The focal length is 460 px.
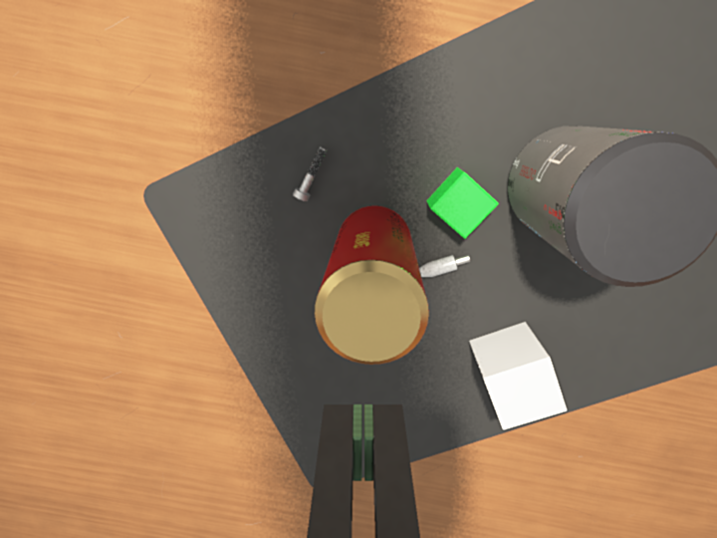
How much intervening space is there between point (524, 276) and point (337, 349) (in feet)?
0.606

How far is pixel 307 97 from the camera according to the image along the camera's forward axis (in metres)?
0.306

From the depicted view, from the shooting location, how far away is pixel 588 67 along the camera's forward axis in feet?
0.958

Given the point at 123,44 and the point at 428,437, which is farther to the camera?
the point at 428,437

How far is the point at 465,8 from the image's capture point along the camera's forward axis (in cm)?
28.5

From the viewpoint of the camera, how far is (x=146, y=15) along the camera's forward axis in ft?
0.964

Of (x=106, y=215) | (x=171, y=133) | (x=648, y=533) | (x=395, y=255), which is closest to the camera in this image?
(x=395, y=255)

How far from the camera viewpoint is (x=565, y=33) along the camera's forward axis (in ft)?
0.939

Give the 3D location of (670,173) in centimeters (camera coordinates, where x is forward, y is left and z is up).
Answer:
(20.5, -14.0, 4.3)

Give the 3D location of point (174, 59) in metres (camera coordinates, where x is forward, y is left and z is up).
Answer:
(0.302, 0.121, 0.138)

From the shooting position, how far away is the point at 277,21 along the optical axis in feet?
0.957

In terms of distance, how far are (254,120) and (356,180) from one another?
3.17 inches

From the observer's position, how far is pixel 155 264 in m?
0.350

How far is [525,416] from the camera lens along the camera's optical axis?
0.317 m

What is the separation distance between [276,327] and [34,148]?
215 millimetres

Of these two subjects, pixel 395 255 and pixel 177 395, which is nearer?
pixel 395 255

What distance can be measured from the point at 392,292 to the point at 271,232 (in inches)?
6.27
